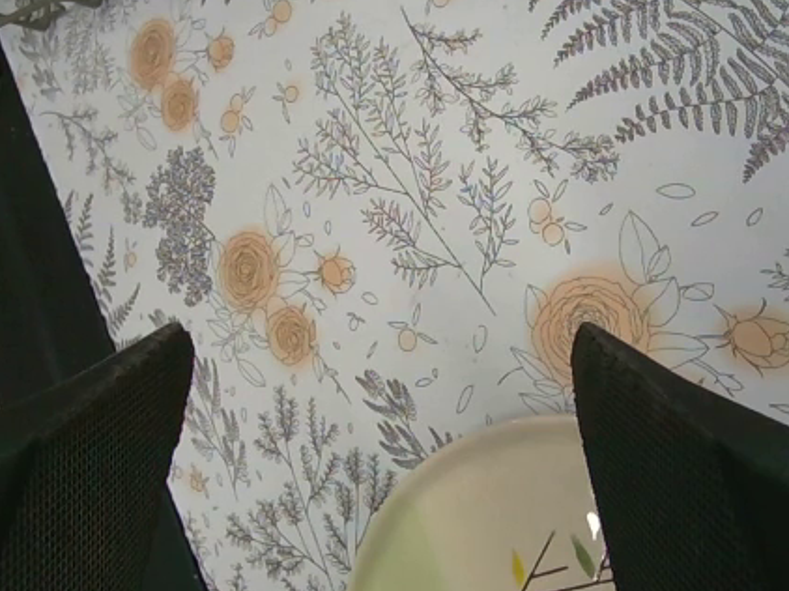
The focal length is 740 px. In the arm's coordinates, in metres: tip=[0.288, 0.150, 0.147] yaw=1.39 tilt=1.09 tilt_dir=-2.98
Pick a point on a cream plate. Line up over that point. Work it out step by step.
Cream plate: at (483, 578)
Spot straight below the gripper: (594, 336)
Offset right in the picture: about -0.043 m
Offset up in the picture: about -0.089 m
Picture right, in the arm's axes = (cos(yaw), sin(yaw)) = (cos(1.39), sin(1.39)) = (0.180, 0.984)
Picture up, in the arm's axes = (-sin(yaw), cos(yaw)) = (-0.984, 0.180)
Move = offset right * picture right + offset up * picture up = -0.043 * (0.180, 0.984) + (-0.089) * (-0.984, 0.180) = (0.080, -0.058) m
Goal = tip + move = (0.288, 0.150) + (0.080, -0.058) = (0.368, 0.092) m
Distance to move = sqrt(0.080^2 + (-0.058)^2) = 0.099 m
Already lined up (within 0.02 m)? 0.099 >= 0.02, so no
